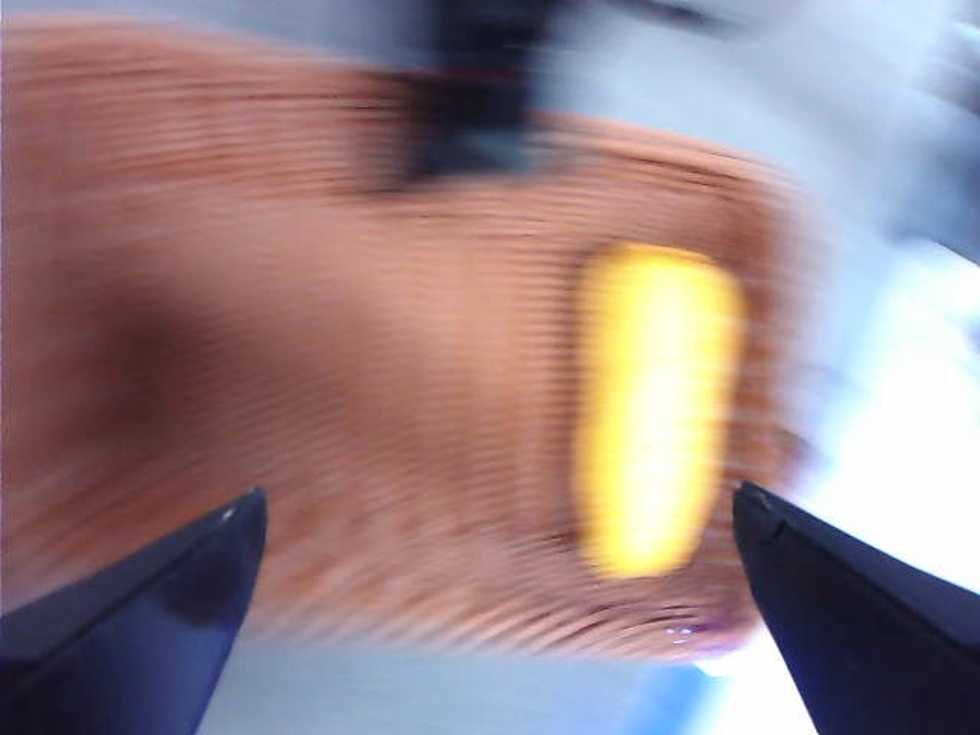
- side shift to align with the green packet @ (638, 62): Not found
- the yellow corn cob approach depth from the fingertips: 165 mm
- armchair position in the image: Not in view
